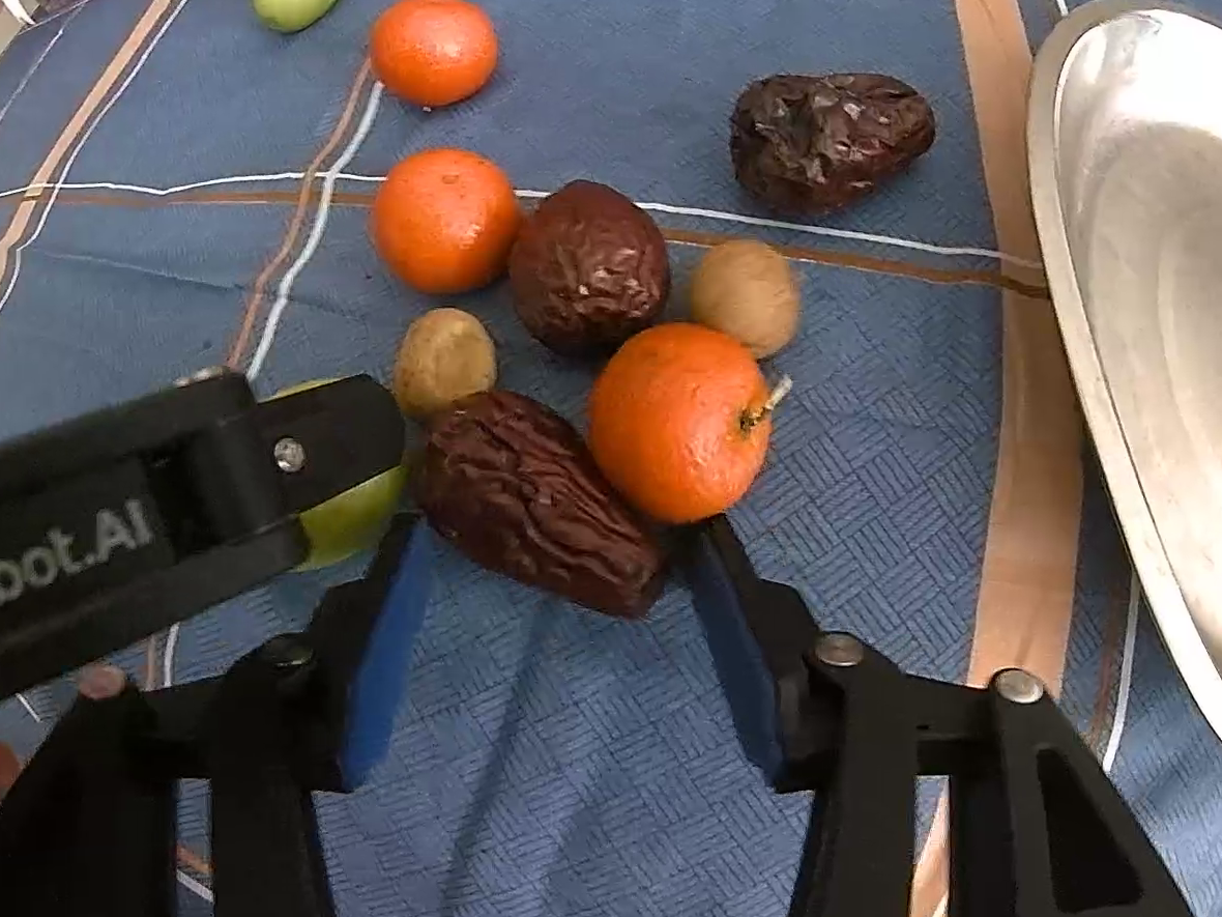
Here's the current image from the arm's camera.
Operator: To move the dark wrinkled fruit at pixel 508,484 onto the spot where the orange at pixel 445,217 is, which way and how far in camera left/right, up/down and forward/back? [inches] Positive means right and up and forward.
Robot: -0.6, 2.1, 1.0
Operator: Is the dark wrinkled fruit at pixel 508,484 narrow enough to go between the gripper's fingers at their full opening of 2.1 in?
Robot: yes
